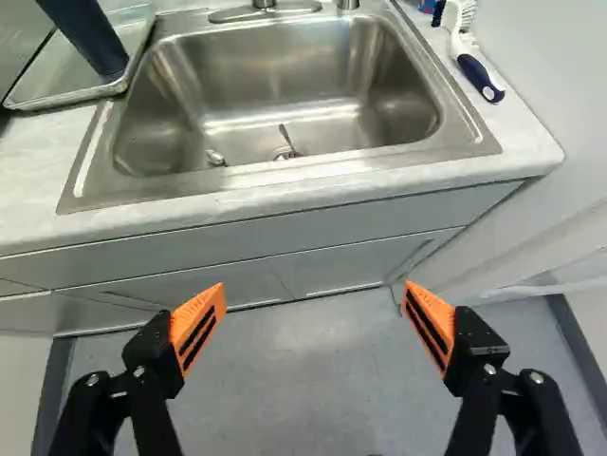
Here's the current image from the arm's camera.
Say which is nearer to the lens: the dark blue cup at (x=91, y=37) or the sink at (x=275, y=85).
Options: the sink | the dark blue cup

the dark blue cup

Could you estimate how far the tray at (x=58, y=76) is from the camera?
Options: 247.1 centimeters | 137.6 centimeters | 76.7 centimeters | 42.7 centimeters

42.7 centimeters

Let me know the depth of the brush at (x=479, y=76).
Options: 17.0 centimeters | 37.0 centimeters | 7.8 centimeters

37.0 centimeters

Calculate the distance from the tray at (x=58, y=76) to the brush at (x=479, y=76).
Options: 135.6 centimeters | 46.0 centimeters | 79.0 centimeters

79.0 centimeters

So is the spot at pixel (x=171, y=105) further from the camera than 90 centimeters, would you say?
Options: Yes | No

No

